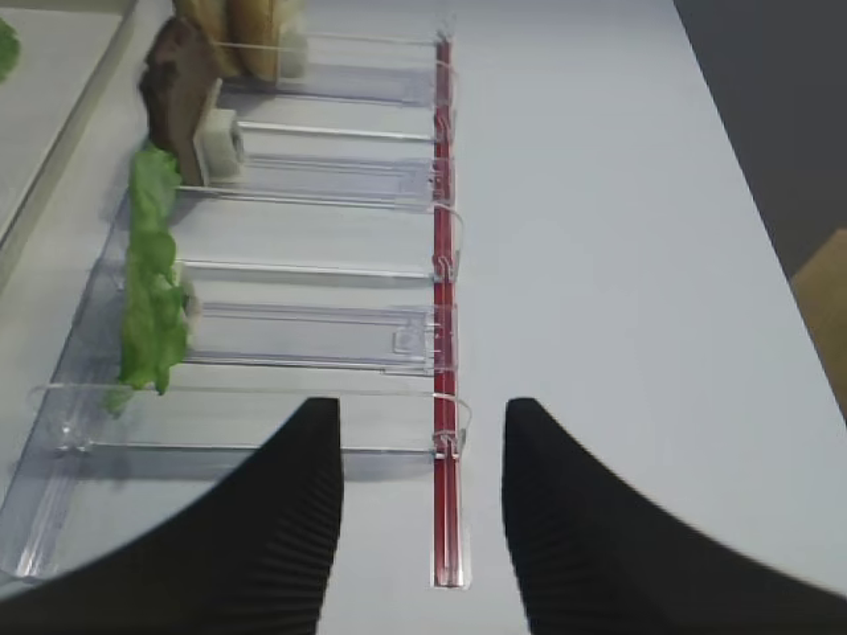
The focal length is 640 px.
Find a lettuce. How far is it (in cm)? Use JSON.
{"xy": [154, 331], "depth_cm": 24.5}
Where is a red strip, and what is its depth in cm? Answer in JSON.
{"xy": [447, 532], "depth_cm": 27.7}
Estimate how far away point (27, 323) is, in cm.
32.3
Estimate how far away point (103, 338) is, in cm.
32.1
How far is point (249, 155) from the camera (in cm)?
40.6
